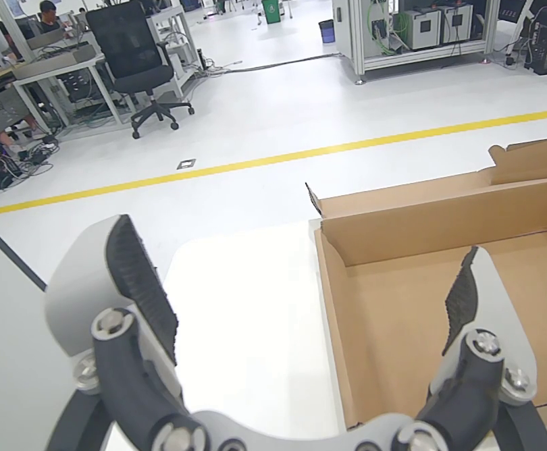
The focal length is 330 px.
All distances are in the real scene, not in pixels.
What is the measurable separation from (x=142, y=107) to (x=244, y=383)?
369.4 centimetres

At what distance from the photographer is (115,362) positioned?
0.244 ft

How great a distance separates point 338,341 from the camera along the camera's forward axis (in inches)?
9.77

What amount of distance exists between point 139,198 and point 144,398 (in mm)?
2259

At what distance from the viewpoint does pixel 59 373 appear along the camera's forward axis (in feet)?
1.80

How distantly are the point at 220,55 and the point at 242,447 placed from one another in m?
5.45

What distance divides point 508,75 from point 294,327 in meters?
3.08

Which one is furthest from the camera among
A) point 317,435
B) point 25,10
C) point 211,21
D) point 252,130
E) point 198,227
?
point 211,21

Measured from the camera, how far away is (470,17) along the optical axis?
2.57m

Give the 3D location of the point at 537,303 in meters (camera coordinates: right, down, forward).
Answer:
(0.266, 0.079, 0.296)

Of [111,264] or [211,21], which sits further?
[211,21]

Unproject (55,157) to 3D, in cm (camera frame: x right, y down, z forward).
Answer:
(-200.9, -62.6, 306.5)

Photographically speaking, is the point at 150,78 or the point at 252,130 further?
the point at 150,78

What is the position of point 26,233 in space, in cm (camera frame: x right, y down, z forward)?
(-158.5, 4.9, 212.4)

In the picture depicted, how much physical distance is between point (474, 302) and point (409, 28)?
3.29m

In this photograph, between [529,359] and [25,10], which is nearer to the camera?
[529,359]

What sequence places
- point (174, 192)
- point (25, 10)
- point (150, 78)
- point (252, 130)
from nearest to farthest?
point (174, 192), point (252, 130), point (150, 78), point (25, 10)

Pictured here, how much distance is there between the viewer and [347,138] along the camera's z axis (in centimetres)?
217.8

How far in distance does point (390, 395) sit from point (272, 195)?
163.4cm

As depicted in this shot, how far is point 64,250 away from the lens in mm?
1885

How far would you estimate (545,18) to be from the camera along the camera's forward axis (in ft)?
7.10

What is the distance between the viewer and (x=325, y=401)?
0.953ft

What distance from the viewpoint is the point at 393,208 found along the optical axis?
0.37 metres
